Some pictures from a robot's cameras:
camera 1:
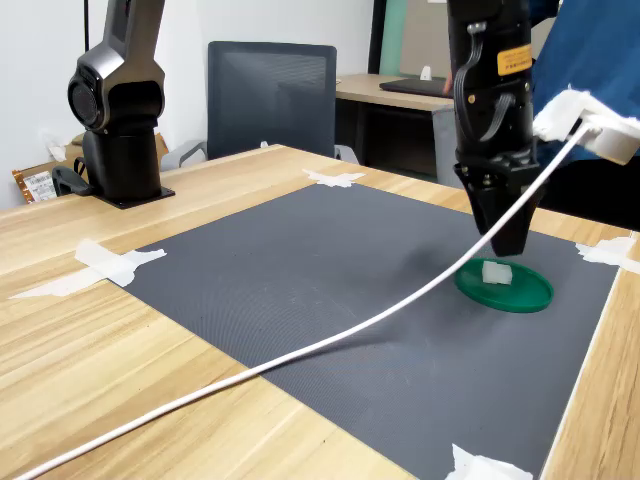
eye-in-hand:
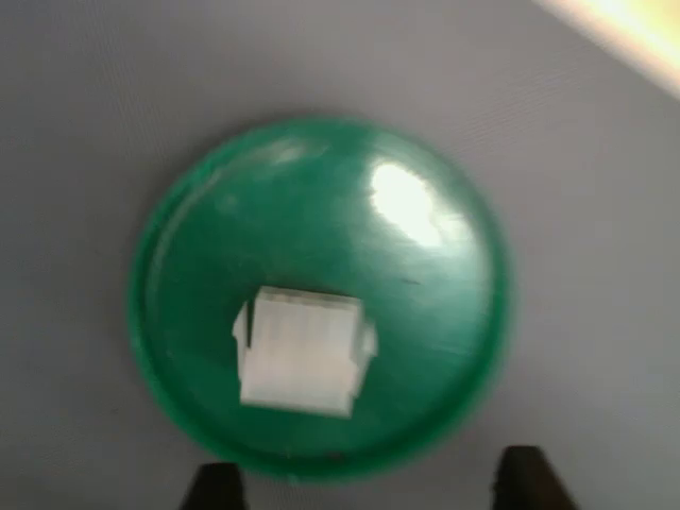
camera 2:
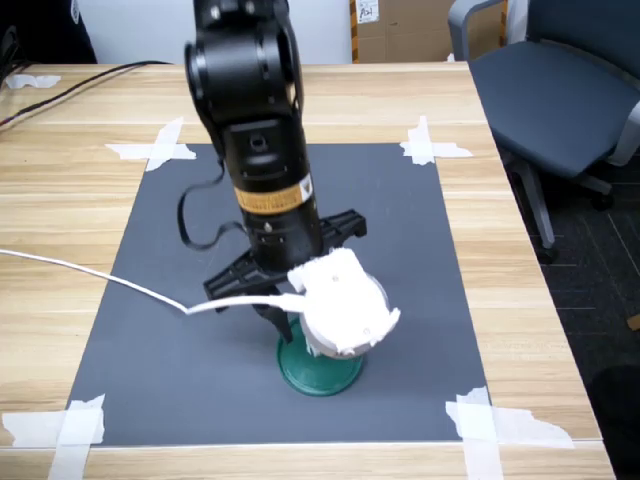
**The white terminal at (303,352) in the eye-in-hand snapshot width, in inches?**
1.3

